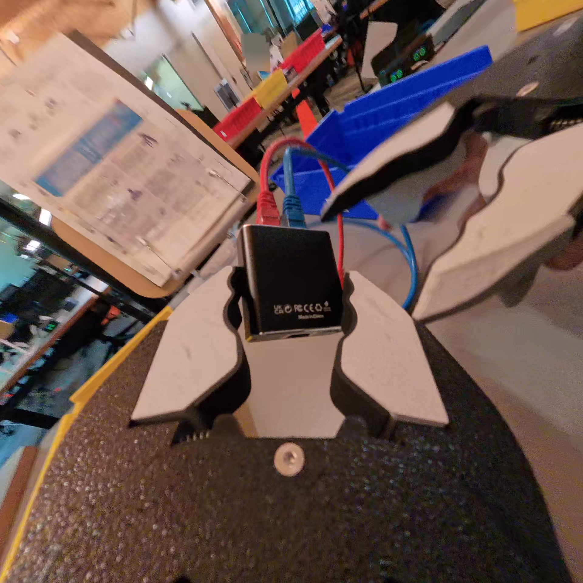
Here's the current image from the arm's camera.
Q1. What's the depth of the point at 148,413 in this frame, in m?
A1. 0.061 m

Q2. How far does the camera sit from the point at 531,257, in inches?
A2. 3.2 in

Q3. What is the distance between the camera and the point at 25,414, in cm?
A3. 177.4 cm

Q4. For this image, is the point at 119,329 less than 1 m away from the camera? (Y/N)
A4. N

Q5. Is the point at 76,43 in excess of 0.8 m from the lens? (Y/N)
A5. N

